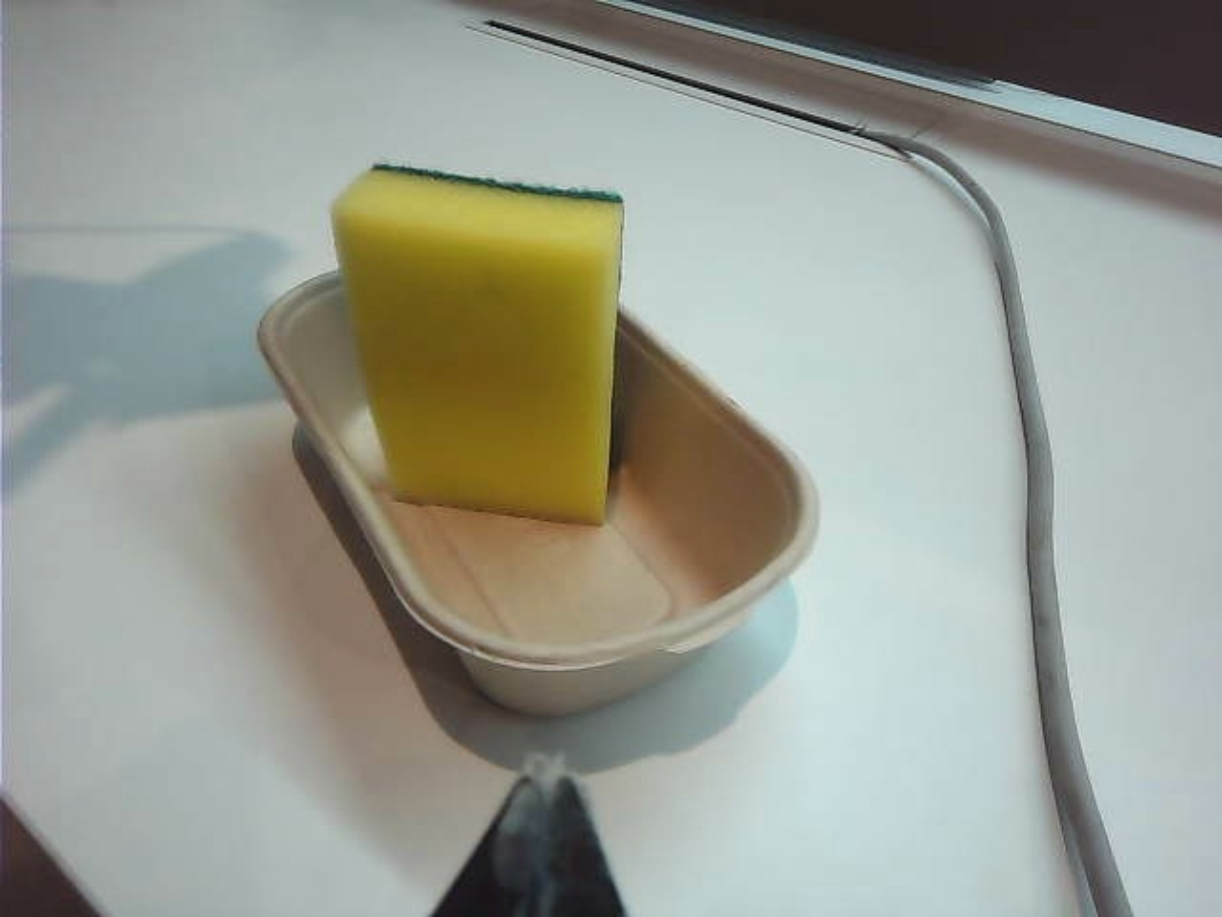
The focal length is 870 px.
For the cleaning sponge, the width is seven centimetres.
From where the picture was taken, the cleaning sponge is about twenty-two centimetres away.
